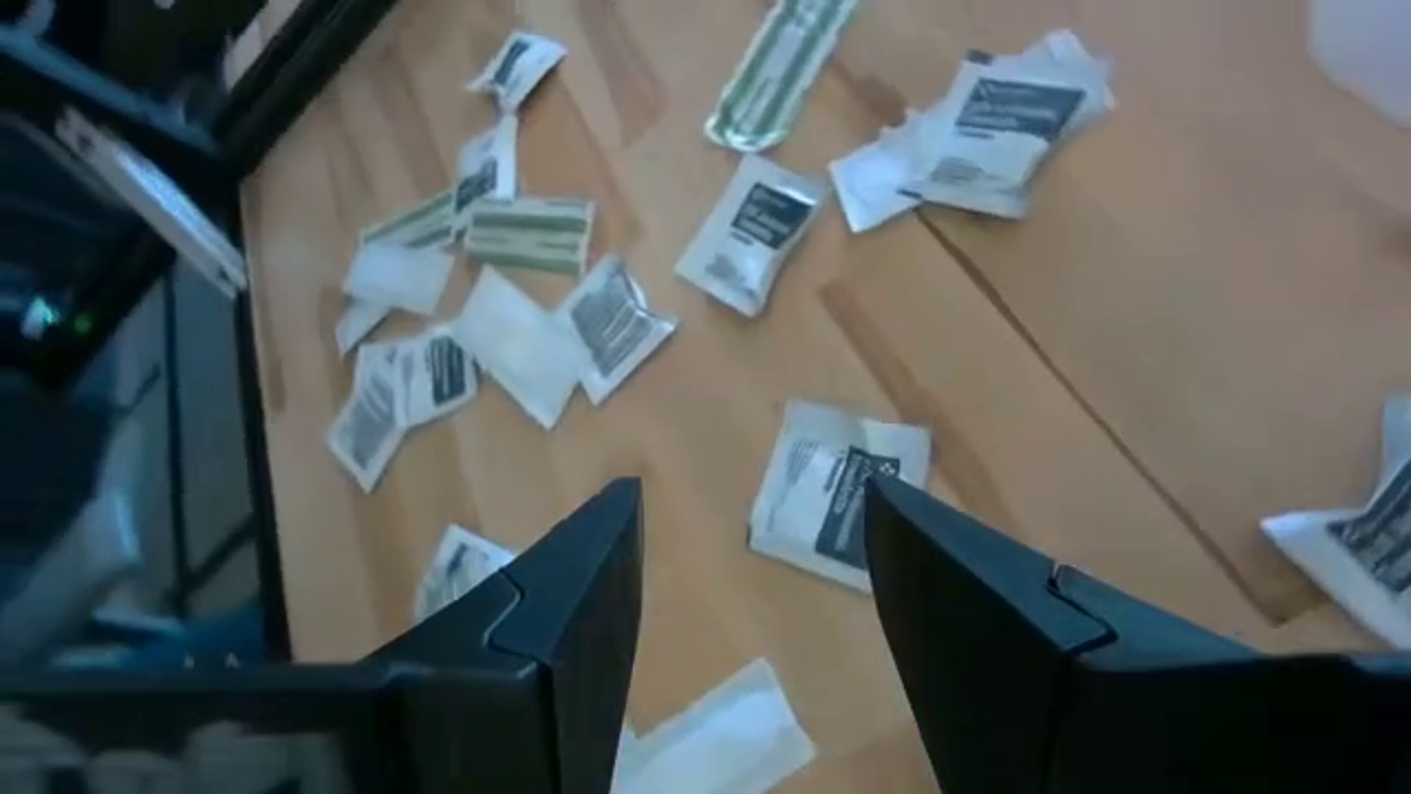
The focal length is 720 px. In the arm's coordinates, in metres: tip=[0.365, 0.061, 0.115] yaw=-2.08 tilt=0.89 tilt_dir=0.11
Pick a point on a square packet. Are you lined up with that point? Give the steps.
Square packet: pixel (836, 490)
Where the gripper would land if lowered straight down: (988, 573)
Offset right in the picture ≈ -0.045 m
Offset up in the picture ≈ 0.029 m
Picture right, in the arm's axes = (cos(yaw), sin(yaw)) = (cos(-2.08), sin(-2.08)) = (-0.487, -0.873)
Picture up, in the arm's axes = (-sin(yaw), cos(yaw)) = (0.873, -0.487)
Move = offset right × picture right + offset up × picture up = -0.045 × (-0.487, -0.873) + 0.029 × (0.873, -0.487) = (0.047, 0.025) m
Target = tip + move = (0.365, 0.061) + (0.047, 0.025) = (0.412, 0.086) m
Length of the move = √(0.047² + 0.025²) = 0.053 m
Lined up (within 0.02 m)? 0.053 ≥ 0.02, so no
